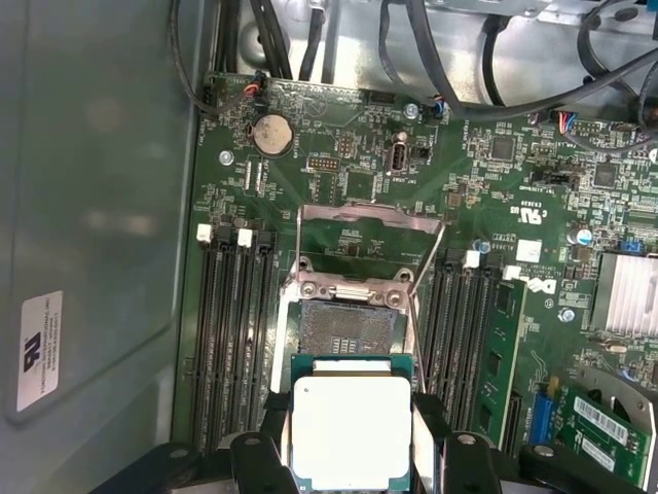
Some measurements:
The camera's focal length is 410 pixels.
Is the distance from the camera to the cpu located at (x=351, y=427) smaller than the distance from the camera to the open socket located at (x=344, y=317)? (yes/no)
yes
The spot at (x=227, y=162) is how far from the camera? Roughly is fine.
22 centimeters
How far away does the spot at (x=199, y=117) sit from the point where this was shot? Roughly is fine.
22 centimeters
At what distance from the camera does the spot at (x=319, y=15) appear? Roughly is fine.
23 centimeters
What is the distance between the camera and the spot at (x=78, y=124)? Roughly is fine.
12 centimeters
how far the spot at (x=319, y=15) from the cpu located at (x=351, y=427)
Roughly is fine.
21 centimeters
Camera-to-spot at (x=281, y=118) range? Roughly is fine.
21 centimeters
